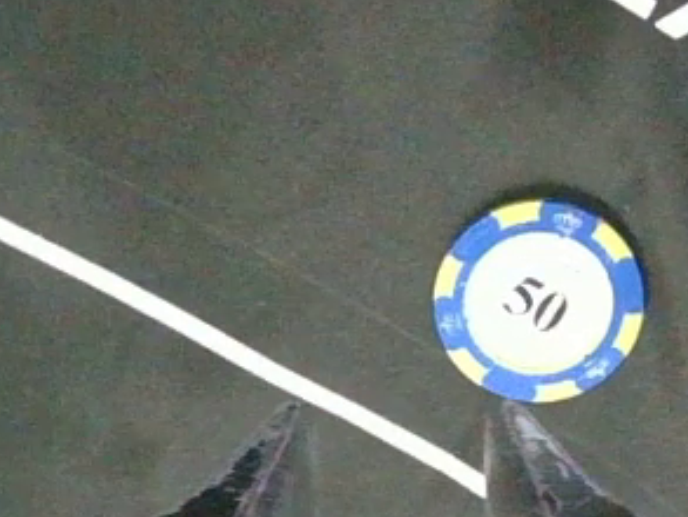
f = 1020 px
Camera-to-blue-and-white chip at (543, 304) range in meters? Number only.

0.194

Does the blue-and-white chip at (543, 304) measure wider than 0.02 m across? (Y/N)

Y

